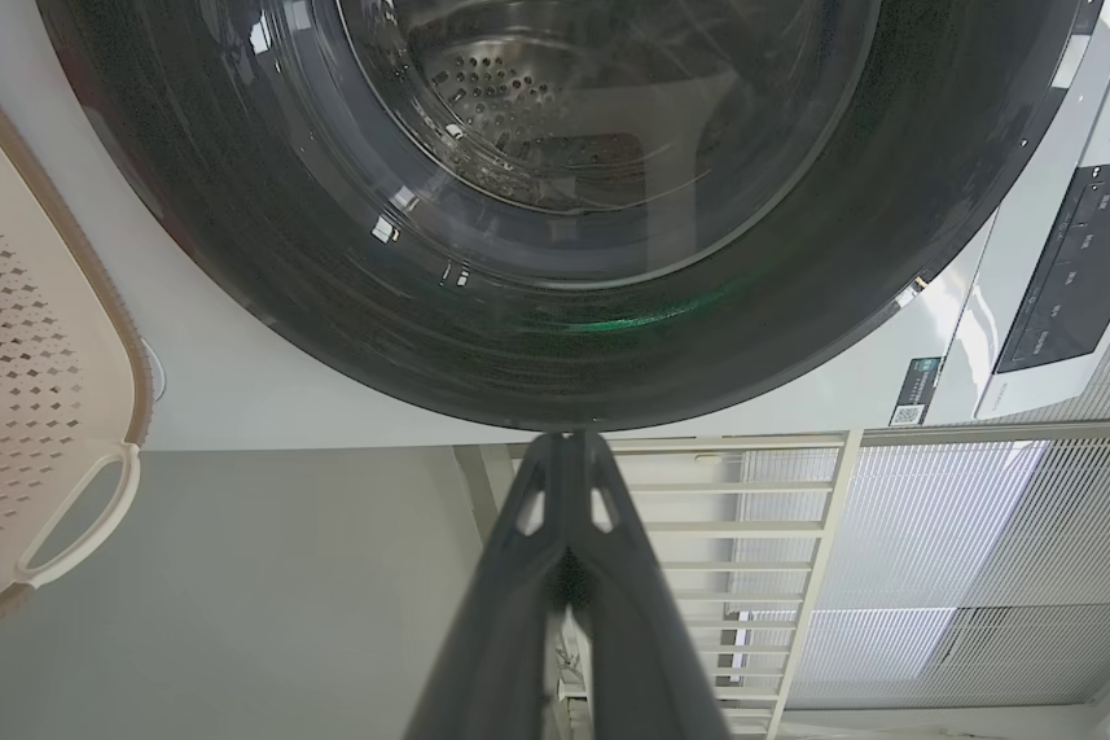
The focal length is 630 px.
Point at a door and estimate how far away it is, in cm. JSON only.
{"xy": [566, 219], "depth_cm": 42.5}
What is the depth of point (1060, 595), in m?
2.414
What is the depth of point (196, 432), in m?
0.547
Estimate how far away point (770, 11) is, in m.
0.331
